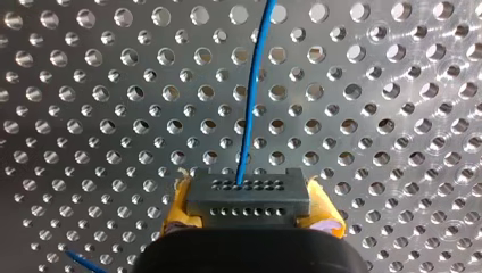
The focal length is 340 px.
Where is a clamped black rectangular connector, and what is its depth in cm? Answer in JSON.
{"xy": [265, 203], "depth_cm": 12.3}
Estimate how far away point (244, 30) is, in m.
0.177
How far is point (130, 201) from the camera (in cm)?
22.4
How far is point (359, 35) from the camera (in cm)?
17.5
